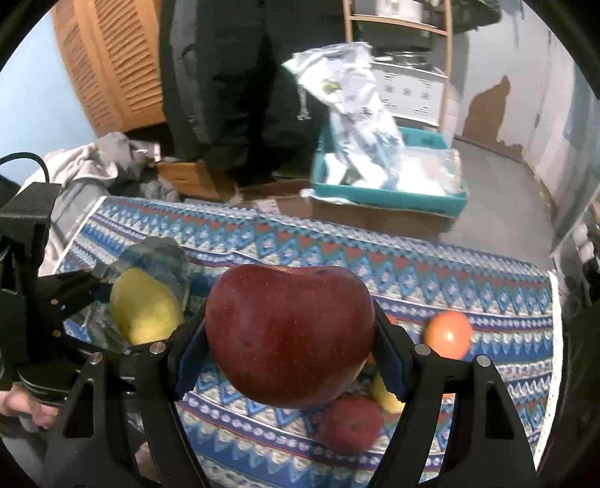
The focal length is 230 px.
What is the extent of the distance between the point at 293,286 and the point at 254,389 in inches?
1.75

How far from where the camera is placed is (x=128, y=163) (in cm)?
70.2

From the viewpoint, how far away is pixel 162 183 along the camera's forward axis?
36.10 inches

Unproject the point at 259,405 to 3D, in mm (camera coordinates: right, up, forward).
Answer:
(-37, -193, 224)

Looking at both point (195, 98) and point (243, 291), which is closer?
point (243, 291)

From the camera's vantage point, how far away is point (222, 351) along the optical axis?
0.080 m

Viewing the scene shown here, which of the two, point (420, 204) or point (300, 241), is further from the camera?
point (420, 204)

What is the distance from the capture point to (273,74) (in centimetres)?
45.2

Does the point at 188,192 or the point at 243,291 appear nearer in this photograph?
the point at 243,291

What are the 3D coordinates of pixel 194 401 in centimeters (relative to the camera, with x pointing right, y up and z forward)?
(-11.6, -19.2, 21.4)

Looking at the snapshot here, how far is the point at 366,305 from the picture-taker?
3.40 inches

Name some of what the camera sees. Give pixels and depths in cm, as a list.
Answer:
- dark red apple (290, 333): 7.3 cm

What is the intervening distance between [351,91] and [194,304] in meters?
0.538

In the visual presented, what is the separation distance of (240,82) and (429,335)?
57.6cm

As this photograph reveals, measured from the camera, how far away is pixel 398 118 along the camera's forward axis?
55.3 cm

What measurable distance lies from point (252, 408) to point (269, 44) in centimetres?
66.0

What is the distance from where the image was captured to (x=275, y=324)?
7.3cm

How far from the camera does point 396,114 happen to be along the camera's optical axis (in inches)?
21.50
